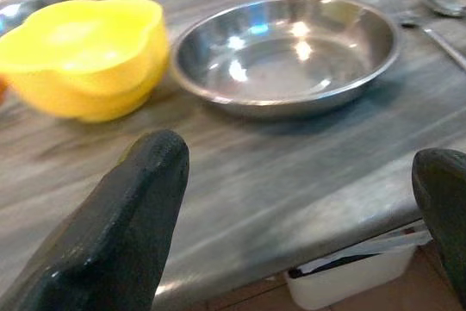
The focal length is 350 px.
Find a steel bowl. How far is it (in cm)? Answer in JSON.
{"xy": [284, 51], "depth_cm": 26.7}
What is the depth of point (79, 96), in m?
0.195
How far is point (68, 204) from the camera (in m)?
0.180
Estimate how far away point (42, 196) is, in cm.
18.7
